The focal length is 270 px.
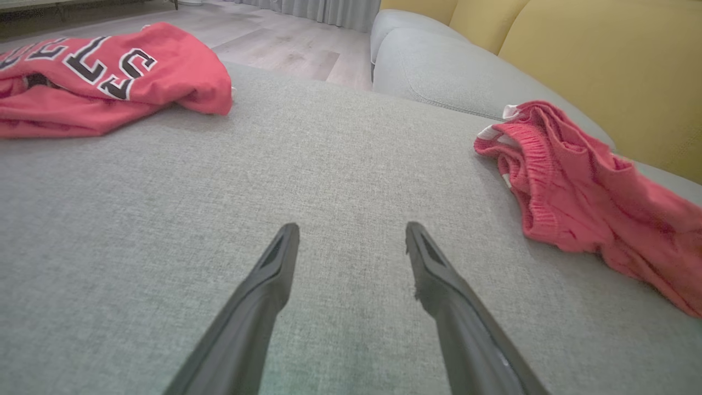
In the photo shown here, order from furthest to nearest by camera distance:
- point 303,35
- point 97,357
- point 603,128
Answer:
1. point 303,35
2. point 603,128
3. point 97,357

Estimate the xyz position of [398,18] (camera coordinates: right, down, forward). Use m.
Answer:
(0.296, -1.225, 1.675)

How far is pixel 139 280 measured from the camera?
0.13 metres

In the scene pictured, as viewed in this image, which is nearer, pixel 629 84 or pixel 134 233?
pixel 134 233

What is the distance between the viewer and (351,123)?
272 mm

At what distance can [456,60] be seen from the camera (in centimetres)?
79.5

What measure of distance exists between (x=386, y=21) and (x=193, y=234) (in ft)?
6.80

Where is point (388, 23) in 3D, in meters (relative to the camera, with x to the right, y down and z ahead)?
(0.225, -1.168, 1.643)

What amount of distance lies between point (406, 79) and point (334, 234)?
0.63m

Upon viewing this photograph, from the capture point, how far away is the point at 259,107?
266 millimetres

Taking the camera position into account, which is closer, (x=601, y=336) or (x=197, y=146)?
(x=601, y=336)

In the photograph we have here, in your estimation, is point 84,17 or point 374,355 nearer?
point 374,355

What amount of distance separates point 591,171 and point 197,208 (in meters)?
0.25

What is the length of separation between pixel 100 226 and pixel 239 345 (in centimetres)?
13.9

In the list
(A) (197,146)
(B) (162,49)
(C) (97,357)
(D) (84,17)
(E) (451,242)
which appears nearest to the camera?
(C) (97,357)

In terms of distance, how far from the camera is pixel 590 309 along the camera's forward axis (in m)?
0.16

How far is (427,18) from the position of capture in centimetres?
200.2

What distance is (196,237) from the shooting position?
0.15 m

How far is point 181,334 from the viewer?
0.12 meters

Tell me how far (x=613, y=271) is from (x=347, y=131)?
9.43 inches

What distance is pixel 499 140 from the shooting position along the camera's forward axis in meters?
0.25

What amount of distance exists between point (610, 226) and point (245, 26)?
276.9 centimetres

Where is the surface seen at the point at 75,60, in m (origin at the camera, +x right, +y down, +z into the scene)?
(-0.216, -0.118, 0.194)
